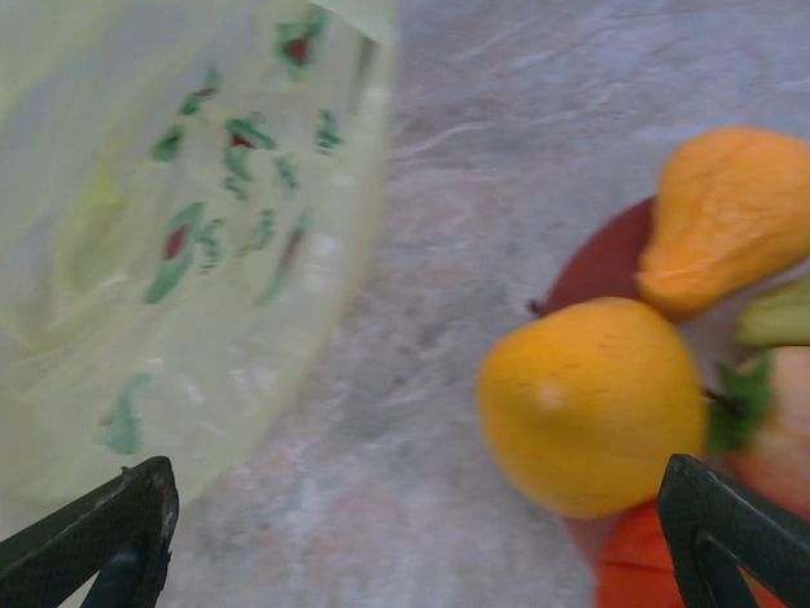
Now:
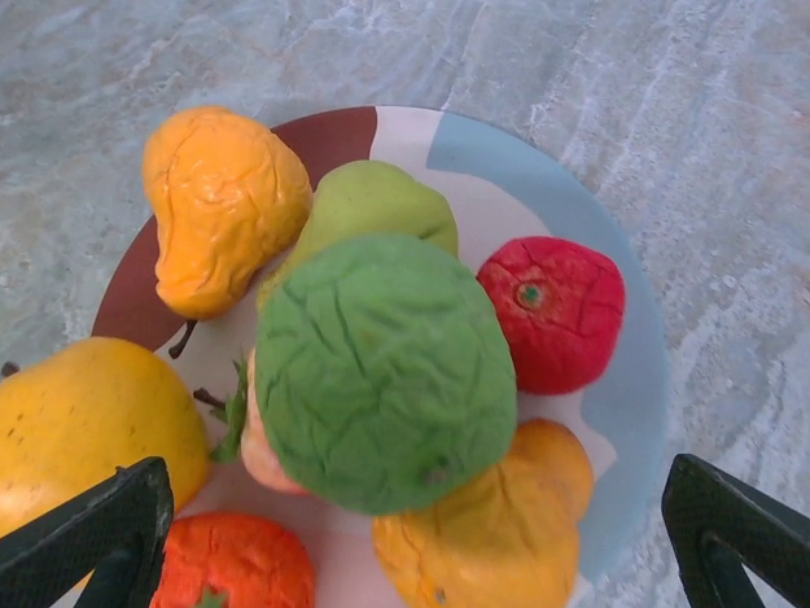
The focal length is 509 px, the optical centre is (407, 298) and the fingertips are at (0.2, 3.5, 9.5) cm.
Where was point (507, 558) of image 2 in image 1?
out of view
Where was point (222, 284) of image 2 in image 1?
[716, 289]
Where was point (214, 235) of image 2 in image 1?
[739, 240]
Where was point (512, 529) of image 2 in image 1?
out of view
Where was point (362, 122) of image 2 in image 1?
out of view
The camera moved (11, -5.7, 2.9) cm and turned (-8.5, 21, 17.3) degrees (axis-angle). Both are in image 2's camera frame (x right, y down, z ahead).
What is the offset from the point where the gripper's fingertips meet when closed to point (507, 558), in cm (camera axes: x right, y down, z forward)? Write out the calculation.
Match in image 1: out of view, so can't triangulate
Depth: about 13.7 cm
Right of the camera = (x - centre x) * depth / focal length = (507 - 407) * 13.7 / 509 = 2.7 cm
Down from the camera = (y - centre y) * depth / focal length = (558 - 298) * 13.7 / 509 = 7.0 cm
From the fingertips = (right, down, depth) - fingertips = (2.7, 7.0, 13.7) - (0.2, 3.5, 9.5) = (2.5, 3.5, 4.2) cm
Would the fingertips close on that exact spot? no
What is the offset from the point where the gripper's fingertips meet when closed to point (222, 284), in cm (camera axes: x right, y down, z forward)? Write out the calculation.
Match in image 1: (716, 289)
Lens distortion: small
Corrected for the turn = (716, 289) rotated by (8.5, -21, -17.3) degrees = (481, 163)
Parallax in x = 481 - 222 = 259 px
Pixels from centre = 481 - 407 = 74 px
Depth = (focal length * move right - pixels from centre * move ahead) / parallax = (509 * 11 - 74 * 2.9) / 259 = (5599 - 214.6) / 259 = 5384.4 / 259 = 20.8 cm
Right of the camera = (x - centre x) * depth / focal length = (222 - 407) * 20.8 / 509 = -7.6 cm
Down from the camera = (y - centre y) * depth / focal length = (284 - 298) * 20.8 / 509 = -0.6 cm
From the fingertips = (right, down, depth) - fingertips = (-7.6, -0.6, 20.8) - (0.2, 3.5, 9.5) = (-7.8, -4.1, 11.3) cm
Would the fingertips close on that exact spot? no
